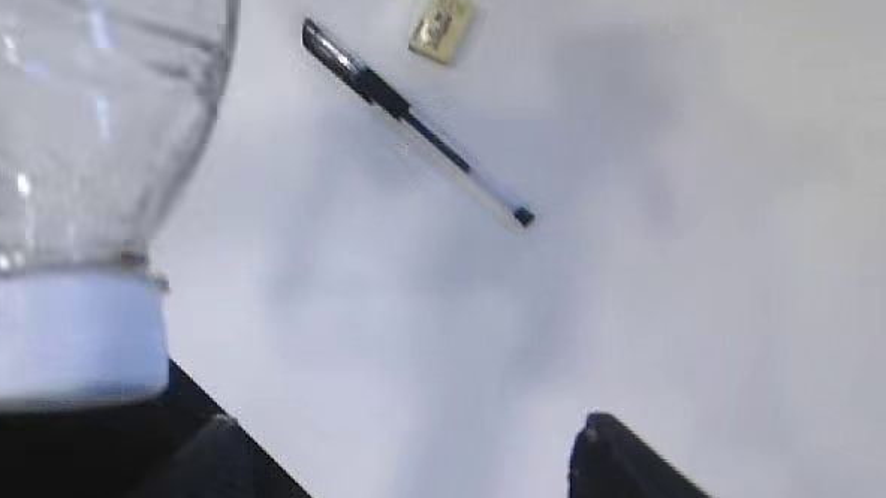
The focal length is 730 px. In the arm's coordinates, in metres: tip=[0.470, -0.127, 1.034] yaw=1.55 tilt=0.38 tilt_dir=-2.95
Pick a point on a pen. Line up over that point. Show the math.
Pen: at (327, 50)
Where the gripper would land: (435, 307)
Gap right in the image ≈ -0.053 m
Gap up in the image ≈ 0.128 m
Image right, in the arm's axes = (cos(yaw), sin(yaw)) = (cos(1.55), sin(1.55)) = (0.021, 1.000)
Image up, in the arm's axes = (-sin(yaw), cos(yaw)) = (-1.000, 0.021)
Move = gap right × image right + gap up × image up = -0.053 × (0.021, 1.000) + 0.128 × (-1.000, 0.021) = (-0.129, -0.050) m
Target = tip + move = (0.470, -0.127) + (-0.129, -0.050) = (0.341, -0.177) m
Distance to move = √((-0.129)² + (-0.050)²) = 0.138 m
Lined up before the move (within 0.02 m)? 0.138 ≥ 0.02, so no
